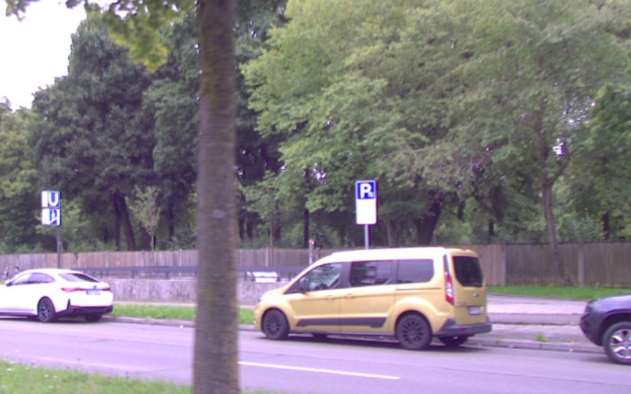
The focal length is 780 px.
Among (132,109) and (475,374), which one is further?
(132,109)

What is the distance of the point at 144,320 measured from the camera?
2083 cm

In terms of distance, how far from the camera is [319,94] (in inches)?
1397

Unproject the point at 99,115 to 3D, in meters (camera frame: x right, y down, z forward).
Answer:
(-14.66, -5.42, 51.79)

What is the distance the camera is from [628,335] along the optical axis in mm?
12584

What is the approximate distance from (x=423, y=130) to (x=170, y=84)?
78.8 ft

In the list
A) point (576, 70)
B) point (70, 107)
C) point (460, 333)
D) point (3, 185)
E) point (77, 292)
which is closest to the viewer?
point (460, 333)

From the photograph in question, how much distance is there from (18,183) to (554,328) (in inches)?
1841

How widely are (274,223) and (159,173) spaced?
12.2 m

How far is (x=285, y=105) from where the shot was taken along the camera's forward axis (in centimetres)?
3540

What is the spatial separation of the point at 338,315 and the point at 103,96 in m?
39.6

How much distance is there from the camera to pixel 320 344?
15.4 m

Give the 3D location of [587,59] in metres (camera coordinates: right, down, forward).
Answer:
(7.77, -3.85, 24.34)

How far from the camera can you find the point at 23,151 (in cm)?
5715

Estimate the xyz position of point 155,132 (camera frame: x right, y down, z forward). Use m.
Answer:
(-10.23, -3.99, 48.99)

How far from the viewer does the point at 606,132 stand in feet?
69.6

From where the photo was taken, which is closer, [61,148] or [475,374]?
[475,374]

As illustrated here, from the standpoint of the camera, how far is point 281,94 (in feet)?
120

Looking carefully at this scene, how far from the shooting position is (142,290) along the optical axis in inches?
1015

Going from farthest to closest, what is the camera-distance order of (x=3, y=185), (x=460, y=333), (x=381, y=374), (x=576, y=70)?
1. (x=3, y=185)
2. (x=576, y=70)
3. (x=460, y=333)
4. (x=381, y=374)

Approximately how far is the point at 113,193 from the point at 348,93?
26.5m

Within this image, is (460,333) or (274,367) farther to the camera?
(460,333)

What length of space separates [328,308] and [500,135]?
43.6 feet
